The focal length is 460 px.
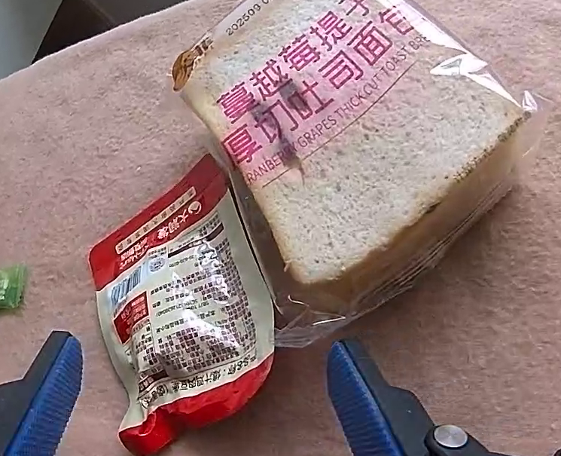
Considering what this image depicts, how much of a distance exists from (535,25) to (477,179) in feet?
0.303

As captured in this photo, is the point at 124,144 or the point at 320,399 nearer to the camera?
the point at 320,399

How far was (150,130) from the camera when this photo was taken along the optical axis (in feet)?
0.716

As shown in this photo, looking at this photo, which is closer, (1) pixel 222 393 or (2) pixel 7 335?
(1) pixel 222 393

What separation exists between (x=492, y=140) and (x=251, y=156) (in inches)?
2.81

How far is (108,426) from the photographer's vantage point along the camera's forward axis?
162mm

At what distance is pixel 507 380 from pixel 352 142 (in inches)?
3.20

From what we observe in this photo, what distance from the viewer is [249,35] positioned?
0.155 metres

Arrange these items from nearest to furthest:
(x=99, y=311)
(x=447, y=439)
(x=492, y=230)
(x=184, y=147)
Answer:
(x=447, y=439) → (x=492, y=230) → (x=99, y=311) → (x=184, y=147)

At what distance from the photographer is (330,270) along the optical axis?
0.397ft

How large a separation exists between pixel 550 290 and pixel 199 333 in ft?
0.372

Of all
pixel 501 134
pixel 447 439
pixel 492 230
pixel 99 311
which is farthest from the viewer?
pixel 99 311

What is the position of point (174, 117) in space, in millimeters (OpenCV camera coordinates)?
(-50, -53, 214)

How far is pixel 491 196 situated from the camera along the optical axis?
0.129 metres

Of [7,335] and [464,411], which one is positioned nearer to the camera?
[464,411]

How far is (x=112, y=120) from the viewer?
0.235 m

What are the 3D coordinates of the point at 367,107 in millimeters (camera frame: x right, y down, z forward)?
(25, -33, 126)

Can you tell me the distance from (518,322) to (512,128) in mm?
55

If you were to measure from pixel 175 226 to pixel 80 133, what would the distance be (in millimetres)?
107

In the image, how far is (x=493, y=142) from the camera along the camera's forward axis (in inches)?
4.27

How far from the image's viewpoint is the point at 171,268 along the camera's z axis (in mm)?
169

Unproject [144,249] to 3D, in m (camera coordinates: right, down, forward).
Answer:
(-0.056, 0.009, 0.186)

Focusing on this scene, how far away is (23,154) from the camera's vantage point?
10.34 inches
